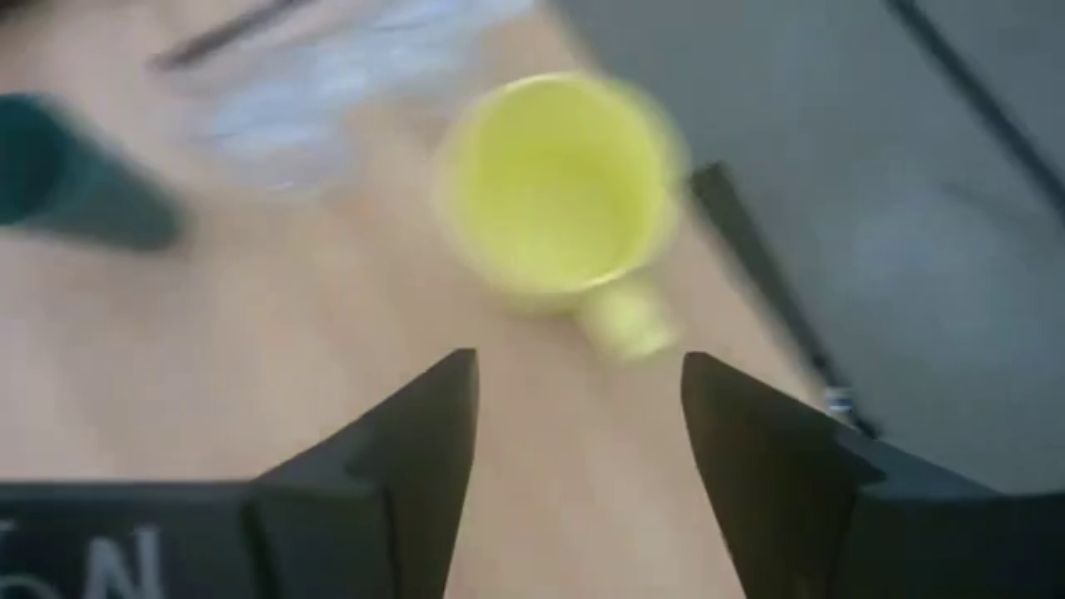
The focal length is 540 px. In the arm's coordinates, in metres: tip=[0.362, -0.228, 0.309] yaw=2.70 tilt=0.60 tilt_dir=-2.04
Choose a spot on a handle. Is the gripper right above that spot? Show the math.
Handle: at (629, 331)
Spot straight below the gripper: (538, 422)
Error right in the picture ≈ 0.044 m
Error up in the picture ≈ 0.043 m
Picture right, in the arm's axes = (cos(yaw), sin(yaw)) = (cos(2.70), sin(2.70)) = (-0.904, 0.427)
Picture up, in the arm's axes = (-sin(yaw), cos(yaw)) = (-0.427, -0.904)
Move = error right × picture right + error up × picture up = 0.044 × (-0.904, 0.427) + 0.043 × (-0.427, -0.904) = (-0.058, -0.020) m
Target = tip + move = (0.362, -0.228) + (-0.058, -0.020) = (0.304, -0.248) m
Length of the move = √((-0.058)² + (-0.020)²) = 0.061 m
Lined up (within 0.02 m)? 0.061 ≥ 0.02, so no
